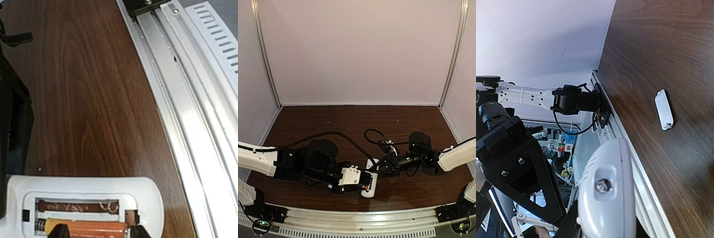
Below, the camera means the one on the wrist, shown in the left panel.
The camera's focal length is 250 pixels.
What lateral offset separates the orange battery at [90, 228] from the gripper's fingertips? Use a full sentence. Answer: In the left-right direction, the orange battery at [90, 228] is displaced from the claw by 4 millimetres left.
Tell me whether the jaws would still fall short of the metal rail at [179, 69] once pushed 540 millimetres along their axis. Answer yes or no. Answer: no
Determine the lateral and vertical displacement of the end effector required to align it with the metal rail at [179, 69] in the gripper's own frame. Use a full sentence. Answer: Centering the claw on the metal rail at [179, 69] means moving it 97 millimetres right and 9 millimetres up.
You're trying to reach the white remote control at [148, 197]. Move left or right? Use a full sentence. Answer: The white remote control at [148, 197] is positioned to the gripper's right.
